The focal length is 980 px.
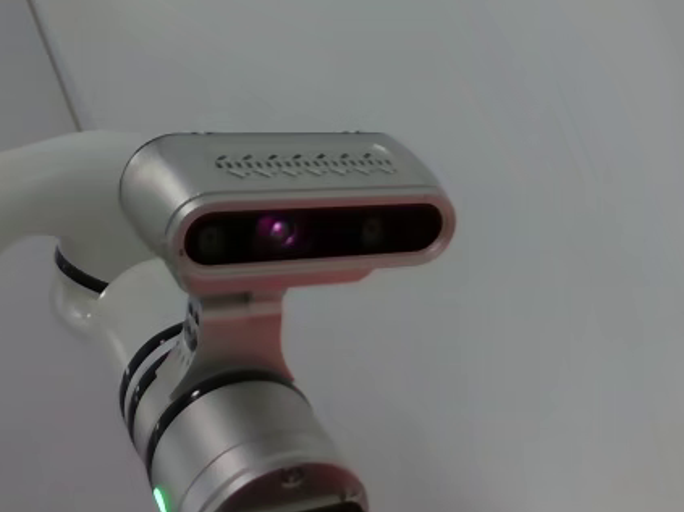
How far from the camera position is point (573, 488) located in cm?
79.4

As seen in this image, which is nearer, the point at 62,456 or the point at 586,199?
the point at 586,199

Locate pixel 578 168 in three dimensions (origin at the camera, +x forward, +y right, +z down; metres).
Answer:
(0.692, 0.166, -0.062)

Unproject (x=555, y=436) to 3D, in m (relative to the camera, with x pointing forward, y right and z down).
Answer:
(0.797, 0.174, 0.147)

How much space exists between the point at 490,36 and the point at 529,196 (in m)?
0.12

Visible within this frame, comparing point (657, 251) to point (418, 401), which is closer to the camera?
point (657, 251)

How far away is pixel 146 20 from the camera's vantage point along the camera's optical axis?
1285 millimetres

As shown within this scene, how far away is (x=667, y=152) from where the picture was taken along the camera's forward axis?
2.045 ft

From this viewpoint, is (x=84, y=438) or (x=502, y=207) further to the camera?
(x=84, y=438)

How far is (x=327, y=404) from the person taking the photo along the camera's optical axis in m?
1.13

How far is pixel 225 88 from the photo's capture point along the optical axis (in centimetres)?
113.9

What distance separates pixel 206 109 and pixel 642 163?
0.67 metres

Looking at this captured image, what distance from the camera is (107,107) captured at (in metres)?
1.51

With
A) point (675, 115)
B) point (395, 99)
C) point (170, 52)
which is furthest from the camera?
point (170, 52)

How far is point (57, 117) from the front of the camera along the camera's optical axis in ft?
5.48

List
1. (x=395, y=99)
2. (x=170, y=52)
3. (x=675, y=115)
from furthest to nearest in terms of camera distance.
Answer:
(x=170, y=52) > (x=395, y=99) > (x=675, y=115)

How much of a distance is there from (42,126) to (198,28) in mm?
595

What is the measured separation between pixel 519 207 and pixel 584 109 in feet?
0.36

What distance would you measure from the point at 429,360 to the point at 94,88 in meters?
0.85

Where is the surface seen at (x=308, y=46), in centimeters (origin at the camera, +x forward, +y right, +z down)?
(95.8, -3.3, -20.5)

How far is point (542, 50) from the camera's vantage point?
0.69 meters

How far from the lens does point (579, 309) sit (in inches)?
28.76

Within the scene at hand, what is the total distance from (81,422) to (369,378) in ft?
1.80
